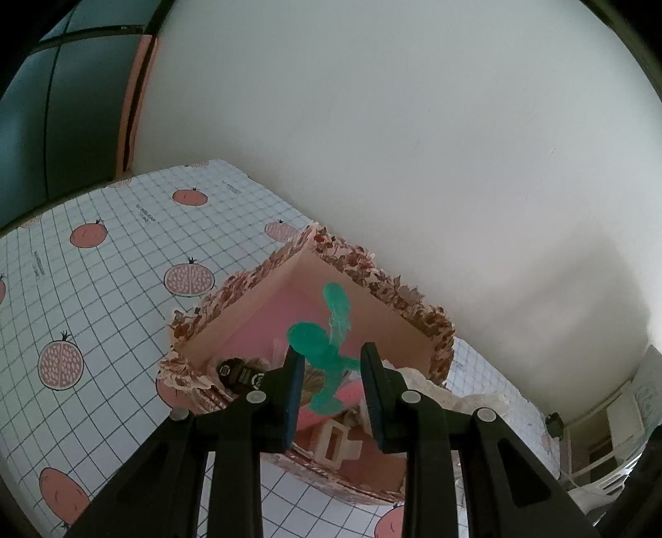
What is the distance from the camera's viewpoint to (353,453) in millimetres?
221

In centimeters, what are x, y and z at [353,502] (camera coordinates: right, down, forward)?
(2.5, 23.1, 19.5)

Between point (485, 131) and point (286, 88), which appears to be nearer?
point (485, 131)

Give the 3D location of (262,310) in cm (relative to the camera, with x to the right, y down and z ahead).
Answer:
(-8.9, 3.4, 32.8)

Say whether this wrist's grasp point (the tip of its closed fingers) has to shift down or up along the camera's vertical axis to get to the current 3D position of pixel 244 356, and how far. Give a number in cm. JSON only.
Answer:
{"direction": "down", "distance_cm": 4.7}

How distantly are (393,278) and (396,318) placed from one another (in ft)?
0.20

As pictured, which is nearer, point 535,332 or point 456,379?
point 456,379

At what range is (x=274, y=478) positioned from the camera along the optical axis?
0.19 m

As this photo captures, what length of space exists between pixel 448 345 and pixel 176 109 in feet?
3.62

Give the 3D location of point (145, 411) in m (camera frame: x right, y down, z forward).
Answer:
(-0.180, 0.124, 0.177)

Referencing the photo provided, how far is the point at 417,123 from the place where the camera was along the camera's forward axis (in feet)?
1.35

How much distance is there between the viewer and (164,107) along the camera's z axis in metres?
0.69

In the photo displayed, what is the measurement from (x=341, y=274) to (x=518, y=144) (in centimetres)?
43.2

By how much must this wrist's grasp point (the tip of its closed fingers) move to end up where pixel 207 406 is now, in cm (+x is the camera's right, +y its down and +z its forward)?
(-10.1, 6.6, 4.5)

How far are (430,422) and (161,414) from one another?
24.5 centimetres

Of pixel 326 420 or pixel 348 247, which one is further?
pixel 348 247

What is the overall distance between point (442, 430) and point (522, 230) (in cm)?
51.8

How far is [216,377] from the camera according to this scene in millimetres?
223

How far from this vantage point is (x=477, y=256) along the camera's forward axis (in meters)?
0.47

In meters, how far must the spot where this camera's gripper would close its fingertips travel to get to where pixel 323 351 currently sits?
0.02

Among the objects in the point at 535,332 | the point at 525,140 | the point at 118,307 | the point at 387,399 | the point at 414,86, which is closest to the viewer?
the point at 387,399

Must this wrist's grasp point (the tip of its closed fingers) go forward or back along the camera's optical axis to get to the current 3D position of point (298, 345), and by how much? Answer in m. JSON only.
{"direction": "back", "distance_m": 0.020}

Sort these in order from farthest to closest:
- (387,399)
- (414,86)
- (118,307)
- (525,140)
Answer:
1. (414,86)
2. (525,140)
3. (118,307)
4. (387,399)

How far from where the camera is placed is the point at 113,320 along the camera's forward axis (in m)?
0.21

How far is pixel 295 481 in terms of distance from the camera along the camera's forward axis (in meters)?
0.20

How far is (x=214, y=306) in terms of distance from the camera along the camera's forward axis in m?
0.19

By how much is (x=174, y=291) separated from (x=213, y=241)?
12.1 cm
